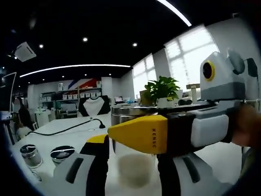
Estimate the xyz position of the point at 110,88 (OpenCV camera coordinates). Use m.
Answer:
(-1.409, -0.550, 5.229)

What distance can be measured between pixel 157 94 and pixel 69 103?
4.996m

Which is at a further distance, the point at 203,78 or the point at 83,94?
the point at 83,94

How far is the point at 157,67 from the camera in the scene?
2.918 m

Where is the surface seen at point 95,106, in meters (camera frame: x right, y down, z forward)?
(-0.520, 0.131, 1.088)

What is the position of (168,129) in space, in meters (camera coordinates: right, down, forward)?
(0.022, 0.020, 0.047)

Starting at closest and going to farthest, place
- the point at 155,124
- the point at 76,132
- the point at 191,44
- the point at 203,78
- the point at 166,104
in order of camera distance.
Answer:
1. the point at 155,124
2. the point at 203,78
3. the point at 76,132
4. the point at 166,104
5. the point at 191,44

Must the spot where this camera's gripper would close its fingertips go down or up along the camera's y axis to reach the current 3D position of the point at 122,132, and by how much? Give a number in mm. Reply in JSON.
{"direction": "up", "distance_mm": 25}

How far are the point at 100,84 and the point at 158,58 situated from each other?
364.9 cm

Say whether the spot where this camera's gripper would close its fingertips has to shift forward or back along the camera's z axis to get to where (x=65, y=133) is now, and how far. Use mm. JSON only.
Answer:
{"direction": "forward", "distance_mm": 200}

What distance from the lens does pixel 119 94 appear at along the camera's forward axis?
17.968 feet

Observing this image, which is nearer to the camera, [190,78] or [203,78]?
[203,78]

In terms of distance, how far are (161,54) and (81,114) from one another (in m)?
2.947

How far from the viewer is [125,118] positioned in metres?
0.074

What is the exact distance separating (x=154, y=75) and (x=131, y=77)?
169.0 centimetres

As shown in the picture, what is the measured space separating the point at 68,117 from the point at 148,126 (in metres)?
4.508

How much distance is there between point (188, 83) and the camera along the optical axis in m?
1.996

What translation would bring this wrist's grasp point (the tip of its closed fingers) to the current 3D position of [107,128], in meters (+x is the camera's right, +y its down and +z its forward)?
(-0.143, 0.125, 0.322)

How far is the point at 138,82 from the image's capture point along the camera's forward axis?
4126mm

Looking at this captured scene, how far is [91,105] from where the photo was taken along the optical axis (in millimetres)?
1091

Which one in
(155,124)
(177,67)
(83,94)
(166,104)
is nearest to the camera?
(155,124)

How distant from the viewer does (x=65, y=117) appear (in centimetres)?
325.0

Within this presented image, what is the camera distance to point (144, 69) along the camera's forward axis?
11.924ft

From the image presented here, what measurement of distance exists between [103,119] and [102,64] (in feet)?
10.868

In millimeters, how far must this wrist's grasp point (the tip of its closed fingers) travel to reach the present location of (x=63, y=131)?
431

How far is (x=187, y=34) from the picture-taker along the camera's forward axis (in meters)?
1.636

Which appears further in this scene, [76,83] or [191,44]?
[76,83]
